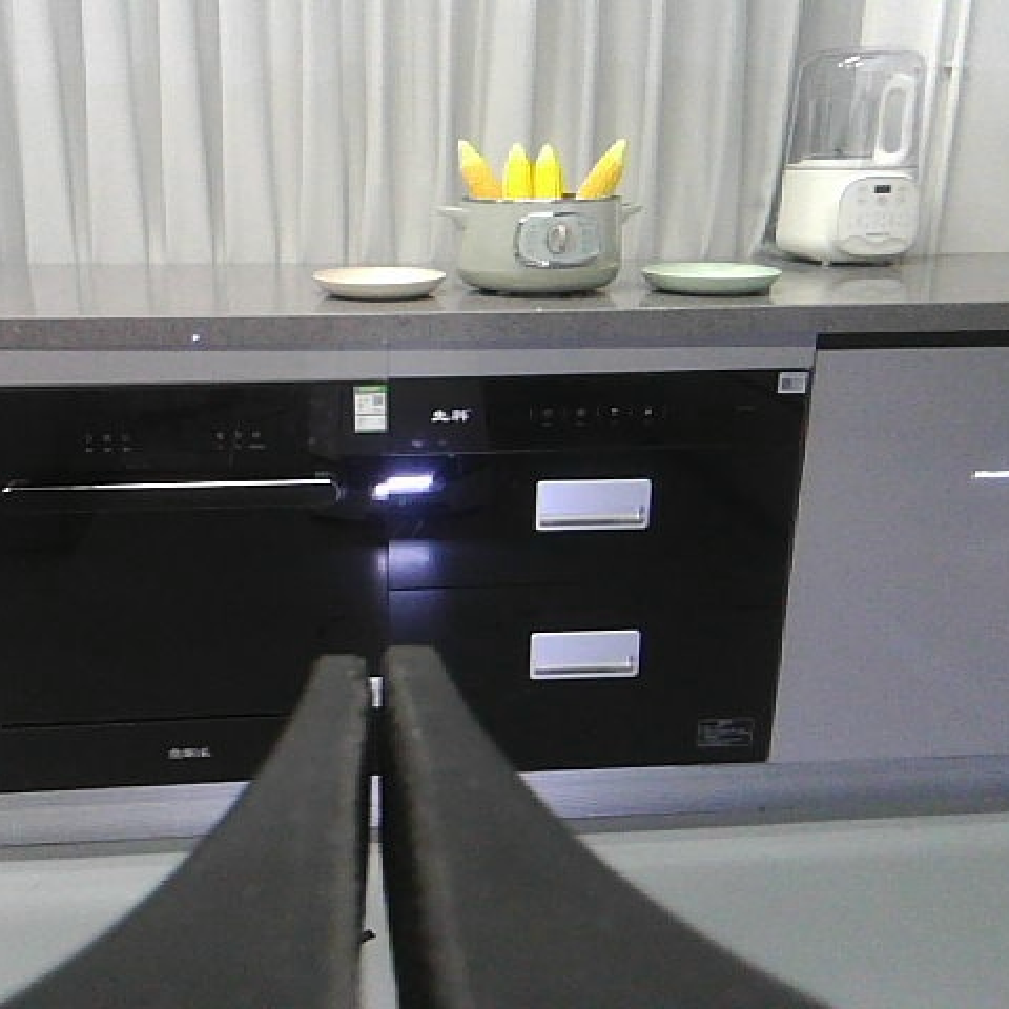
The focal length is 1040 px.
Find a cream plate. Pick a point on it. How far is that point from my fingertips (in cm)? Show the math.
Where the fingertips would meet: pixel (373, 716), depth: about 12.0 cm
Cream plate: pixel (379, 282), depth: about 159.8 cm
Forward = object depth - fingertip depth = 159.8 - 12.0 = 147.8 cm
Right of the fingertips: about 1.2 cm
Down from the fingertips: about -30.0 cm
Straight-line distance = sqrt(forward^2 + right^2 + down^2) = sqrt(147.8^2 + 1.2^2 + (-30.0)^2) = 150.8 cm
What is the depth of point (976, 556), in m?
1.530
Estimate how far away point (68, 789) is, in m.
1.548
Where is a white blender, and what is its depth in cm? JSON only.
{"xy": [852, 158], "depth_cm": 183.3}
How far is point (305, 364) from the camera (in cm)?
138.2
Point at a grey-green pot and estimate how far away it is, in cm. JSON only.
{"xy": [537, 242], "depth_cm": 143.7}
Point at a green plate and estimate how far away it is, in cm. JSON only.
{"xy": [711, 276], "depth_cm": 158.8}
